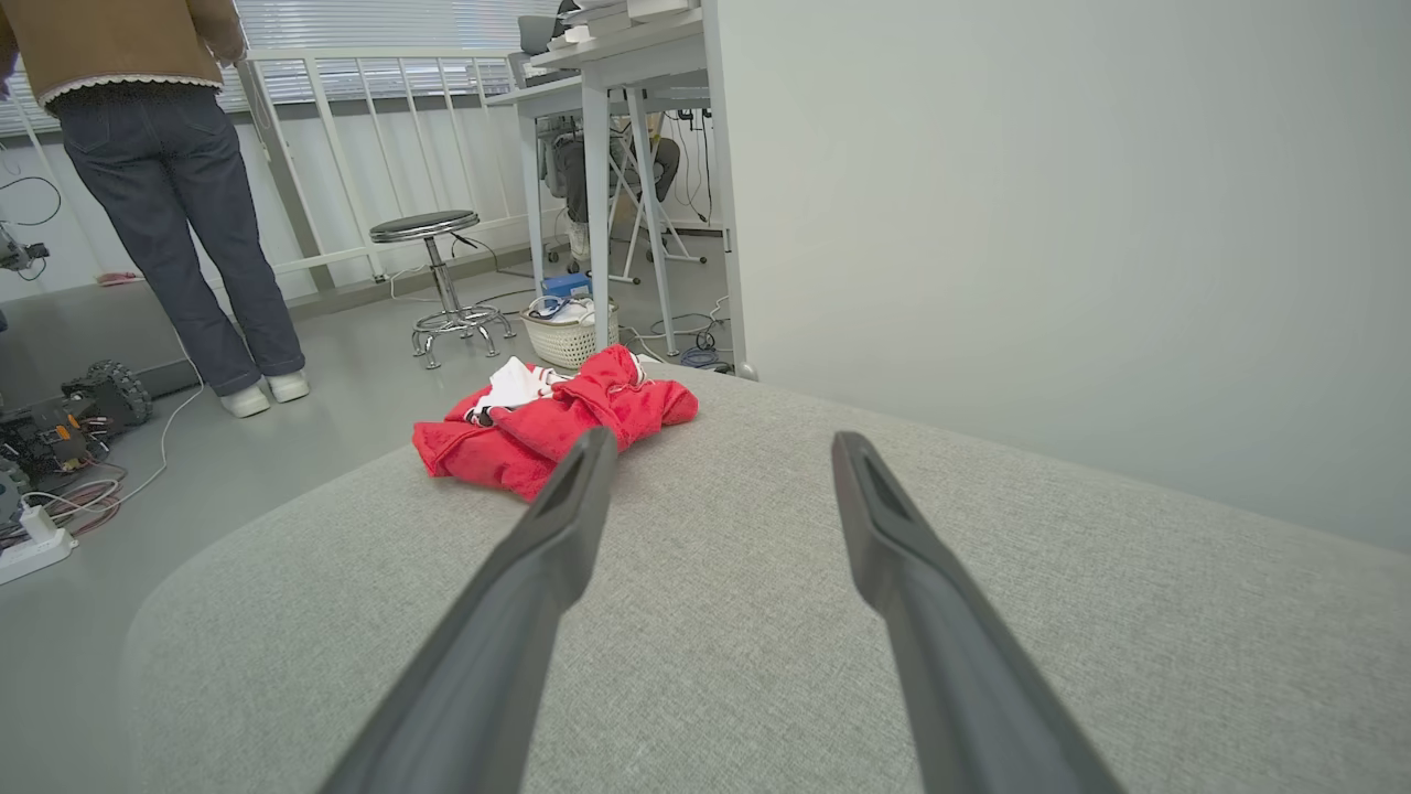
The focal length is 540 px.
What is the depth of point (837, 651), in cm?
24.5
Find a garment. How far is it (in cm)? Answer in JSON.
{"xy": [149, 130], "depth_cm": 119.4}
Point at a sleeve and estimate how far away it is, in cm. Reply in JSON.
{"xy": [227, 31], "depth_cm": 131.1}
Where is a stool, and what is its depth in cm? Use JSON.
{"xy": [463, 321], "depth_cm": 184.0}
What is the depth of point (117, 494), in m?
1.250
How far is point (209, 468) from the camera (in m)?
1.337
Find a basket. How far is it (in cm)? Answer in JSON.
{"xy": [566, 340], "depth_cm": 159.3}
